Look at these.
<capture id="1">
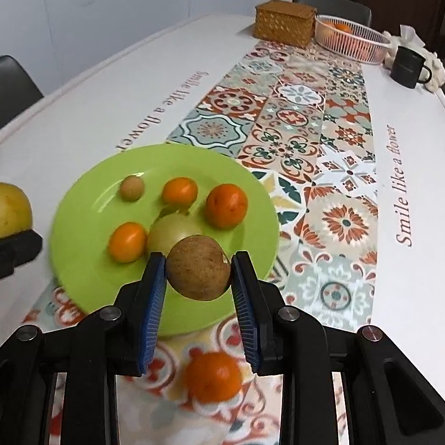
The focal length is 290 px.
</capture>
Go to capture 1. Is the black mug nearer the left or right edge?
right
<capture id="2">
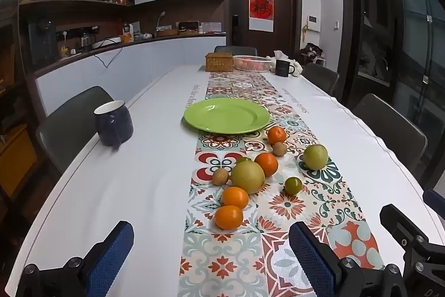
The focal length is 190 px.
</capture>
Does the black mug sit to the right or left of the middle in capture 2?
left
